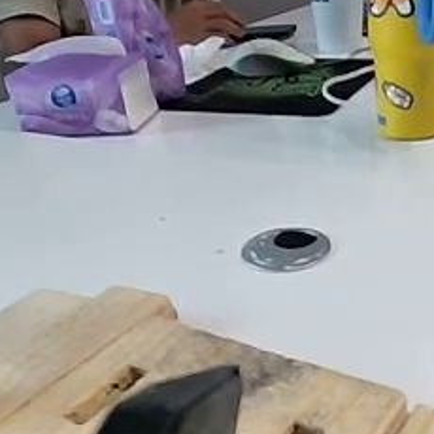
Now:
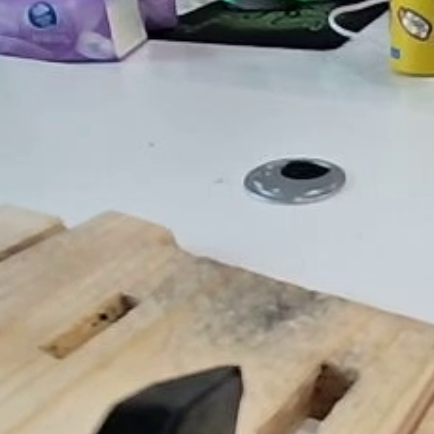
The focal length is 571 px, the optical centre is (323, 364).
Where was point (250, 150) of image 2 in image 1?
[247, 219]
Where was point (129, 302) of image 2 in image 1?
[137, 373]
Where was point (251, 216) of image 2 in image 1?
[246, 284]
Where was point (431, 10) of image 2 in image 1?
[411, 83]
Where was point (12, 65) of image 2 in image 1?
[37, 141]
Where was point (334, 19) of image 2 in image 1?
[327, 89]
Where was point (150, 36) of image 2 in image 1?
[161, 107]
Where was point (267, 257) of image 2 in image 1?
[258, 322]
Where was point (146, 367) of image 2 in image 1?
hidden
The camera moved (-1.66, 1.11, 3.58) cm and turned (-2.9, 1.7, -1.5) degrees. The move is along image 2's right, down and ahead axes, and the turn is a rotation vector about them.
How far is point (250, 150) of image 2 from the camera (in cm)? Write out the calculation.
Match in image 1: (247, 219)
Lens distortion: small
Corrected for the turn = (247, 219) rotated by (2.9, -1.7, 1.5) degrees = (233, 185)
Disparity in y = 185 − 150 = 35 px
Pixels from centre = 185 − 364 = -179 px
Depth = (focal length × move down − pixels from centre × move ahead) ÷ disparity = (571 × 1.11 − (-179) × 3.58) ÷ 35 = (633.81 − (-640.82)) ÷ 35 = 1274.63 ÷ 35 = 36.4 cm
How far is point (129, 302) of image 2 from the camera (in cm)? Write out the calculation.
Match in image 1: (137, 373)
Lens distortion: small
Corrected for the turn = (137, 373) rotated by (2.9, -1.7, 1.5) degrees = (118, 339)
Disparity in y = 339 − 302 = 37 px
Pixels from centre = 339 − 364 = -25 px
Depth = (focal length × move down − pixels from centre × move ahead) ÷ disparity = (571 × 1.11 − (-25) × 3.58) ÷ 37 = (633.81 − (-89.5)) ÷ 37 = 723.31 ÷ 37 = 19.5 cm
